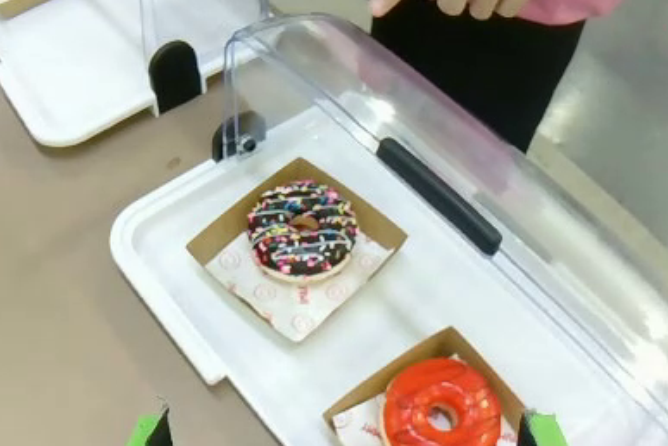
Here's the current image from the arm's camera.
Would a line sliding down from the top of the photo reach the dark sprinkled donut at x=302, y=225 before the red donut at x=444, y=384?
Answer:
yes
To crop this photo so the red donut at x=444, y=384 is cut out but the dark sprinkled donut at x=302, y=225 stays in, which side should be trimmed: left or right?
Answer:
right
